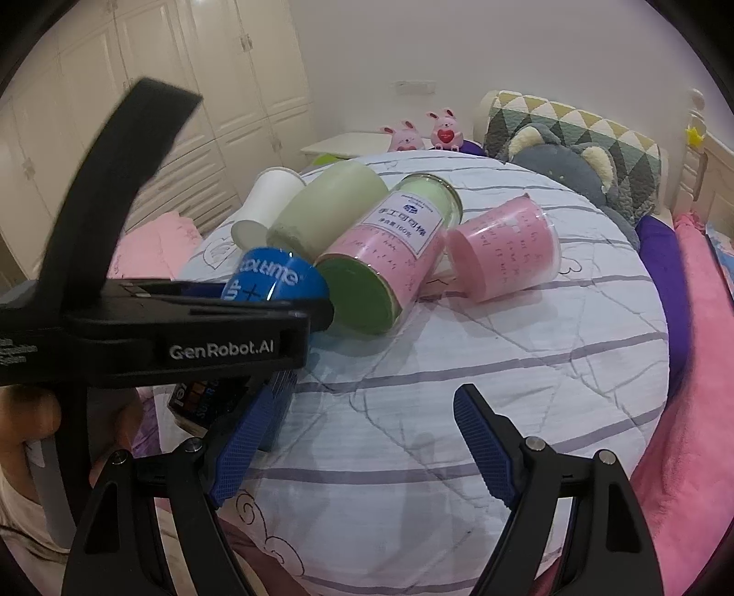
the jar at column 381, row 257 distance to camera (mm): 159
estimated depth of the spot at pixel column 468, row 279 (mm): 188
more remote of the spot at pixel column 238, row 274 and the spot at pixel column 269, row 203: spot at pixel column 269, row 203
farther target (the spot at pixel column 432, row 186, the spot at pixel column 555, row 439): spot at pixel column 432, row 186
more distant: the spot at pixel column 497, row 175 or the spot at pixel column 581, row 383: spot at pixel column 497, row 175
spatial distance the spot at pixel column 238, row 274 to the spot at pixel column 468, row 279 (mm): 149
